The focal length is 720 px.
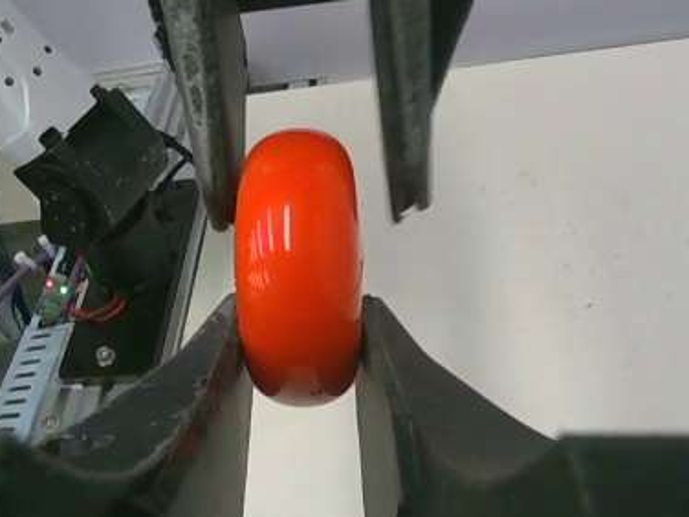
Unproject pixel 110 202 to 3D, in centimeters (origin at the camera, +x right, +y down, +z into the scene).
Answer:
(-14.7, -3.5, 44.1)

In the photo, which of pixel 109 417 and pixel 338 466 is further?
pixel 338 466

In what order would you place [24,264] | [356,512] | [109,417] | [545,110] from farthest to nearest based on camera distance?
[545,110], [24,264], [356,512], [109,417]

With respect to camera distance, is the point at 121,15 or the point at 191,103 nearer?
the point at 191,103

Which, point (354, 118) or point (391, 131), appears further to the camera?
point (354, 118)

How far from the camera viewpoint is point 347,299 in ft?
0.367

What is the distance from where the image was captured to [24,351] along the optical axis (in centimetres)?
51.3

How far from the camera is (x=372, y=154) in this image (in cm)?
59.6

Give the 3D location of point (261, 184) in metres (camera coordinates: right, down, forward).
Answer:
(-0.013, -0.012, 0.111)

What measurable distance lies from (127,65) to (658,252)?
1.857 ft

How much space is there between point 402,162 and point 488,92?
0.536m

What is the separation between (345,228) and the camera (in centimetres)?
11.2

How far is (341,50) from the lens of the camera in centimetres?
75.1

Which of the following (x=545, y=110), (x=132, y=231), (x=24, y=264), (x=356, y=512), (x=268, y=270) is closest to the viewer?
(x=268, y=270)

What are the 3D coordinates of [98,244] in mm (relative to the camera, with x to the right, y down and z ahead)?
(-168, -10, 479)

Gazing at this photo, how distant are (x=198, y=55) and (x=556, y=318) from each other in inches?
14.90

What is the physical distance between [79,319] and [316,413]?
0.197 m

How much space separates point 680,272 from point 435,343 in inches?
6.51

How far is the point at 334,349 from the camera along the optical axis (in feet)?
0.369

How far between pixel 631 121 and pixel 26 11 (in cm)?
59.8

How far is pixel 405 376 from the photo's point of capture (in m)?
0.099

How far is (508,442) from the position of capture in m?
0.077

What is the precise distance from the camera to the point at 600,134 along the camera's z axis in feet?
1.868
